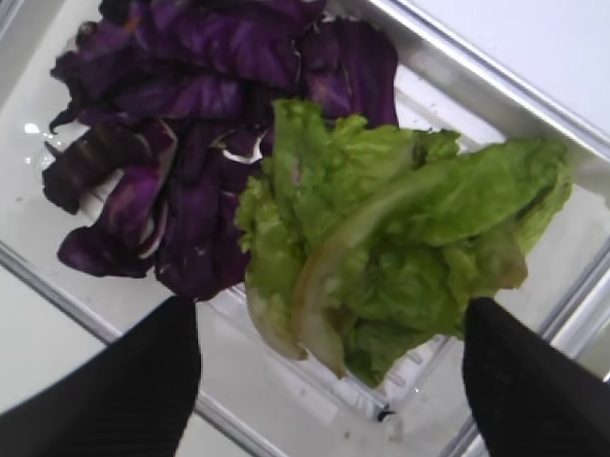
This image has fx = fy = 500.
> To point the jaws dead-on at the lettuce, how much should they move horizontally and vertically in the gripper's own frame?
Just 2.2 cm right and 0.1 cm up.
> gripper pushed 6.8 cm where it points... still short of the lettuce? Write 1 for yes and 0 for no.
0
